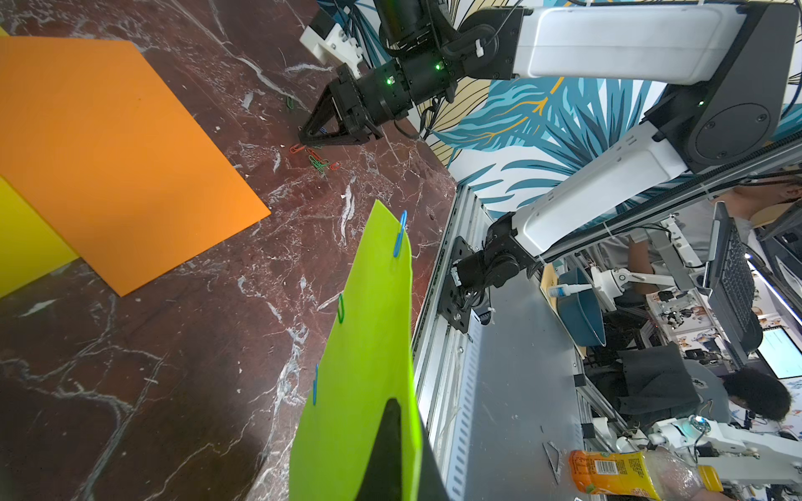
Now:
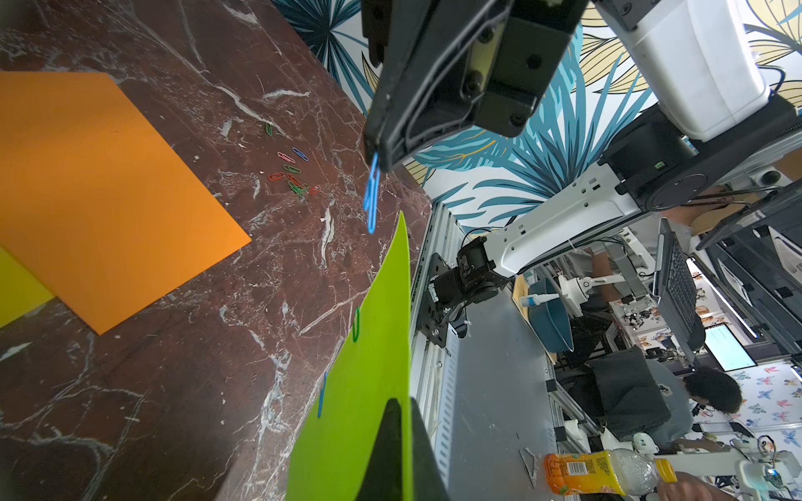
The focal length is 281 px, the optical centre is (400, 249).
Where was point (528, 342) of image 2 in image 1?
[555, 333]
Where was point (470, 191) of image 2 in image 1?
[499, 173]
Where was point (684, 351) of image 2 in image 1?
[732, 353]
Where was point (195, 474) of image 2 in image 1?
[211, 439]
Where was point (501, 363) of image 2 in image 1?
[526, 354]
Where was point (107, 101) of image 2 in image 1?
[131, 69]
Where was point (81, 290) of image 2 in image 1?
[104, 252]
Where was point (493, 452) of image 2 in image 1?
[515, 443]
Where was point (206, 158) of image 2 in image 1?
[227, 129]
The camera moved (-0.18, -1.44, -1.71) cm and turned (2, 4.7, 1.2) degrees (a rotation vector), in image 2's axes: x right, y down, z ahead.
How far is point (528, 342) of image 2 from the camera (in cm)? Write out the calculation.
Match in image 1: (555, 333)
Lens distortion: small
Without the rotation = (555, 333) rotated by (-2, -4.7, -1.2) degrees = (529, 337)
Parallax in y = 337 - 342 = -5 px, too small to triangulate
Estimated depth ≈ 81.6 cm
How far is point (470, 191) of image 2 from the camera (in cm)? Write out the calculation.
Match in image 1: (499, 173)
Lens distortion: small
Without the rotation = (499, 173) rotated by (-2, -4.7, -1.2) degrees = (472, 183)
Parallax in y = 183 - 191 = -8 px, too small to triangulate
Estimated depth ≈ 76.9 cm
